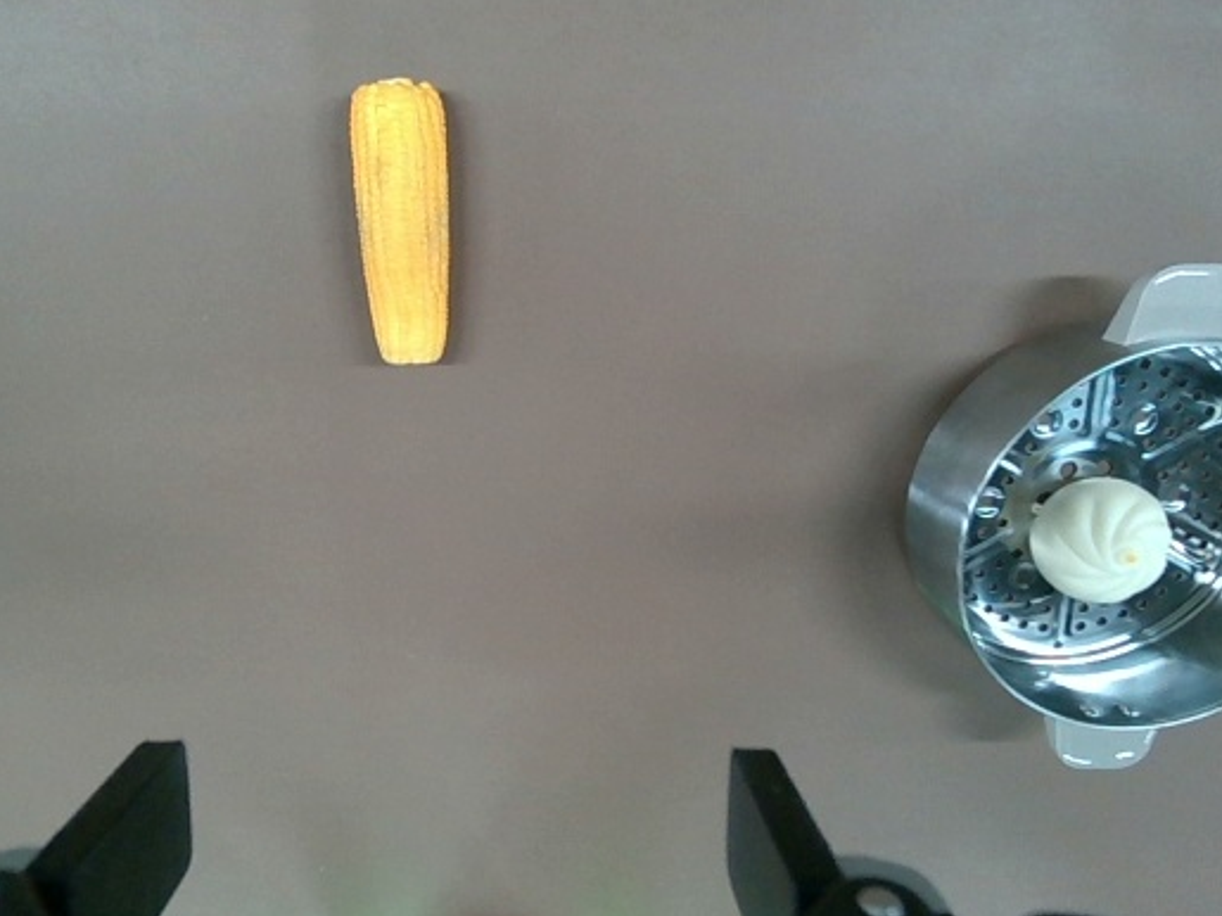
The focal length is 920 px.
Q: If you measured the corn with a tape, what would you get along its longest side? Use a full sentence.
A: Physically, the corn is about 15.3 cm in length.
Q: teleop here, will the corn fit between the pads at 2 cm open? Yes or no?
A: no
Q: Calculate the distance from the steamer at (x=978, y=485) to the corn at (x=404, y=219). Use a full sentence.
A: Measured point to point, the steamer and the corn are 34.6 cm apart.
